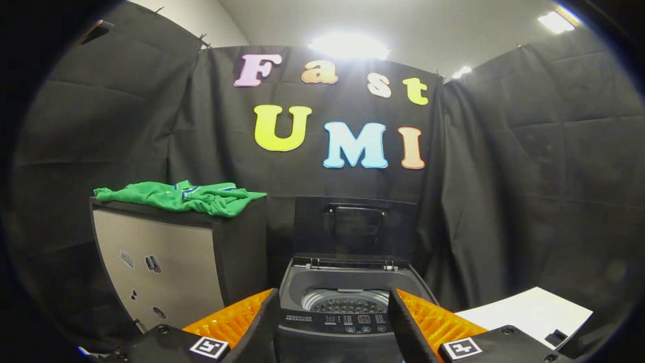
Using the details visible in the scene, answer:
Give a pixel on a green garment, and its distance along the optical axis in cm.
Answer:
[184, 196], 33.5 cm

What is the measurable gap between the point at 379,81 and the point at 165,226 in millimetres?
1455

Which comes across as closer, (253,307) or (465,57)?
(253,307)

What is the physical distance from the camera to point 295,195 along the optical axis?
3.750 feet

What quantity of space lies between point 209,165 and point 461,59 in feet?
9.650

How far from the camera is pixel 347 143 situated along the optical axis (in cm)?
121.8

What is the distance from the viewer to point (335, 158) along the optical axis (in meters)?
1.202

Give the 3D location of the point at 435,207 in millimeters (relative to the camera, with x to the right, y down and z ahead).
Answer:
(688, 169, 1234)

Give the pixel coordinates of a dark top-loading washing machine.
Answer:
(341,339)

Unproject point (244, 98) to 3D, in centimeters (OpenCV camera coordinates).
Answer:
(-45.4, -56.3, 116.8)

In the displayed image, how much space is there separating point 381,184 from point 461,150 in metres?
0.559

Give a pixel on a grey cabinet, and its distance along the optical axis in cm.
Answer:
(167,271), 36.7 cm

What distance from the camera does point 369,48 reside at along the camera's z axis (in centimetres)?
180.6

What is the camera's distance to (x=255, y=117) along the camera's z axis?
3.860 ft

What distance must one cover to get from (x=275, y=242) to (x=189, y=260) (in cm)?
75.0

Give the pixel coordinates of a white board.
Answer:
(529, 315)

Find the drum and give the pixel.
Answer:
[345, 301]

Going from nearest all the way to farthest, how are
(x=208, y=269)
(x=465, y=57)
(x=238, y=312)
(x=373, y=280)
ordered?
(x=238, y=312)
(x=208, y=269)
(x=373, y=280)
(x=465, y=57)

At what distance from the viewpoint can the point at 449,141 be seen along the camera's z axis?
124.2 centimetres

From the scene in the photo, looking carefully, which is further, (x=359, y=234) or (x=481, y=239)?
(x=481, y=239)

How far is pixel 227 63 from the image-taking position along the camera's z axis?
116.2cm

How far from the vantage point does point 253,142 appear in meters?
1.158
